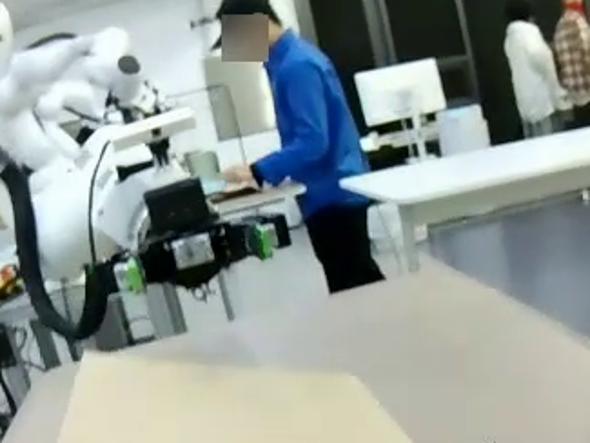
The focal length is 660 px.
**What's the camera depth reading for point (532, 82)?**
around 5.25 metres

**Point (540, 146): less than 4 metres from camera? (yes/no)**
yes

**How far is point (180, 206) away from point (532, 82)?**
around 5.27 metres

